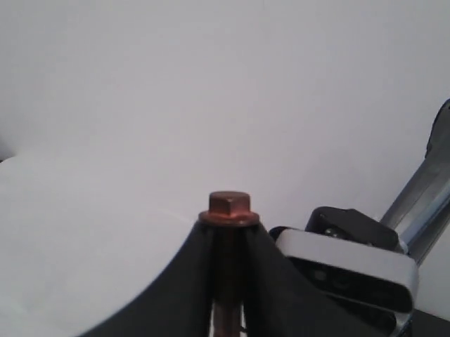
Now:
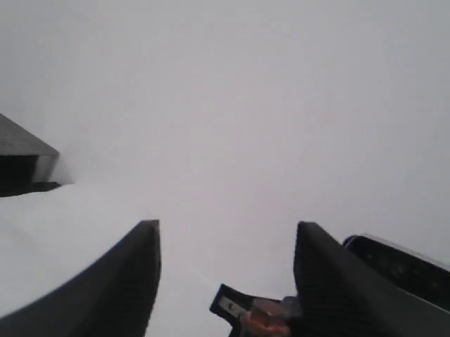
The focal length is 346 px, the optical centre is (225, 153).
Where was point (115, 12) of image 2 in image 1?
out of view
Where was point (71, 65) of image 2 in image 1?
out of view
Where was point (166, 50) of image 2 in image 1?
out of view
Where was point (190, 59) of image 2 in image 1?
out of view
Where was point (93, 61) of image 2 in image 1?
out of view
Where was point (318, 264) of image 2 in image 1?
on the gripper
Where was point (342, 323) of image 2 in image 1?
on the gripper
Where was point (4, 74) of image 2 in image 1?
out of view
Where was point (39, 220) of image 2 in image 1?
out of view
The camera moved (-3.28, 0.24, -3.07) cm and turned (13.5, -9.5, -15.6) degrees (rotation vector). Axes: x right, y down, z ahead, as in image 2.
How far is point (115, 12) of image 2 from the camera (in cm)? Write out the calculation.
Match in image 1: out of view, so can't triangulate
Depth ≈ 61.9 cm
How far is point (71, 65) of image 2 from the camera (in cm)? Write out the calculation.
Match in image 1: out of view, so can't triangulate
Depth ≈ 64.6 cm
